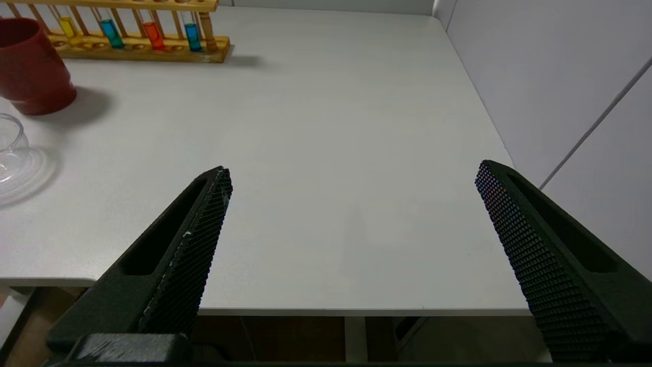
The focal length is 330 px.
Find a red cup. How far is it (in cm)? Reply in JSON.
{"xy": [37, 88], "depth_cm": 39.2}
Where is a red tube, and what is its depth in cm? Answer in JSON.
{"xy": [153, 32], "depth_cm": 49.0}
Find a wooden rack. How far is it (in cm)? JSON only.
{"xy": [93, 49], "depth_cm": 49.8}
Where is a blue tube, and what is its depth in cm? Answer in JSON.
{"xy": [191, 27], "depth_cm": 48.8}
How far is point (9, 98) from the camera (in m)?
0.391
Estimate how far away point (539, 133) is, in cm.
36.2
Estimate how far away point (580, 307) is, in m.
0.074
